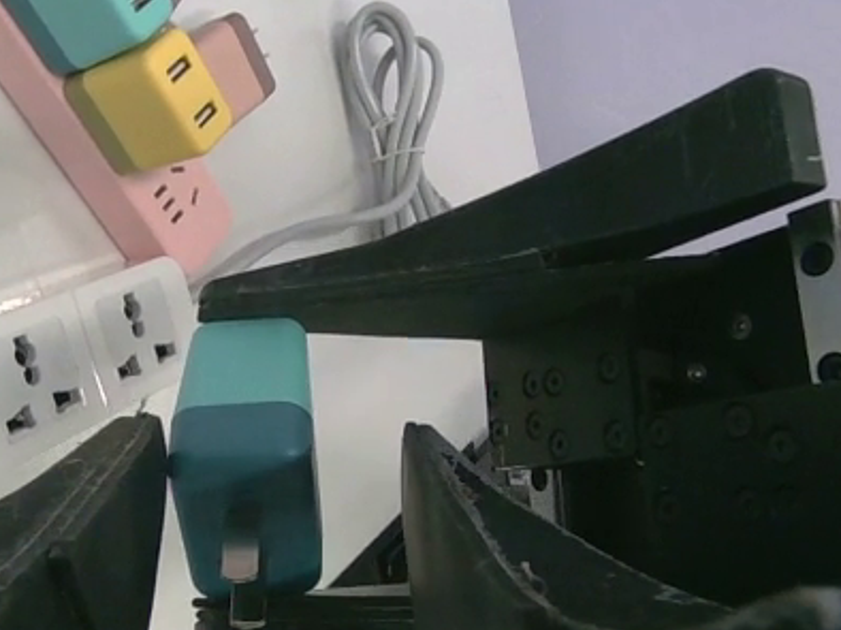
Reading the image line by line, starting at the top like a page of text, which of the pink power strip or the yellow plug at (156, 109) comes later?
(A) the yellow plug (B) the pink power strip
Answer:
(B) the pink power strip
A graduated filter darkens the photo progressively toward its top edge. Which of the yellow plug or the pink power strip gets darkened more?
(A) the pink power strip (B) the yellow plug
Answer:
(B) the yellow plug
